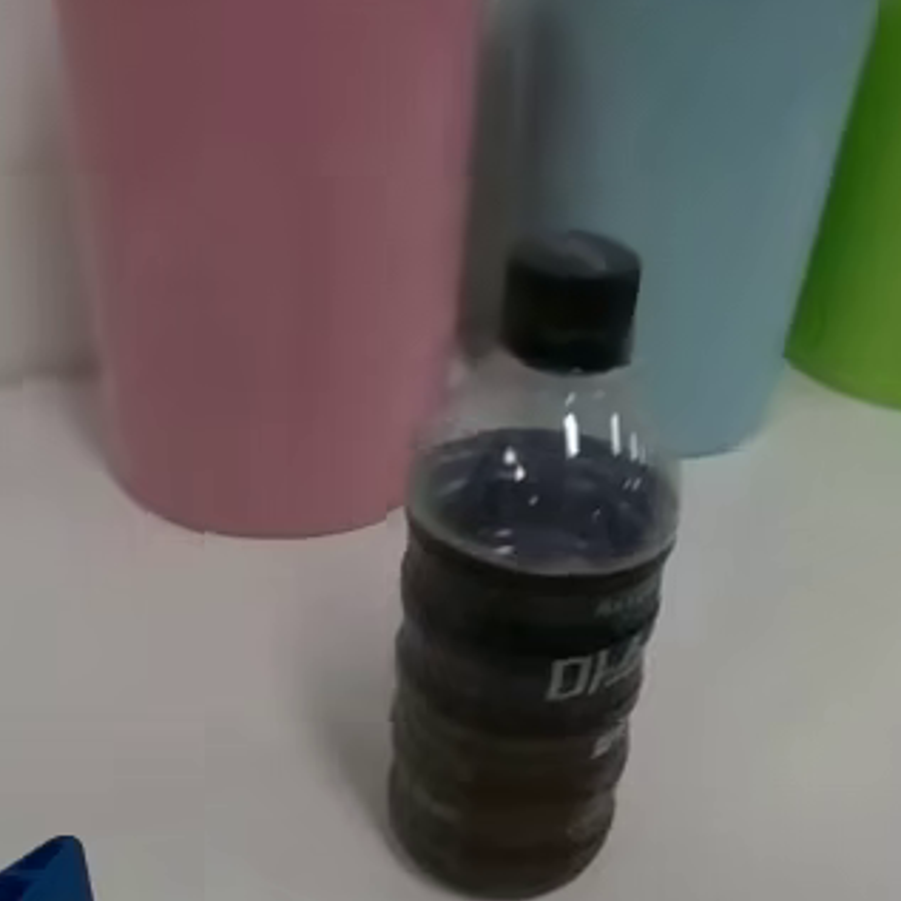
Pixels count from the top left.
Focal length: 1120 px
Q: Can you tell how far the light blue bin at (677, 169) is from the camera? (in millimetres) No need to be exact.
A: 469 millimetres.
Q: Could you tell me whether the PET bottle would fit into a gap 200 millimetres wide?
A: Yes.
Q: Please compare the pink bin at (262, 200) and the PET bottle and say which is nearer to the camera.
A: The PET bottle.
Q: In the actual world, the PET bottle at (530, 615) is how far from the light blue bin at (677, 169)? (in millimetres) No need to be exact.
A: 279 millimetres.
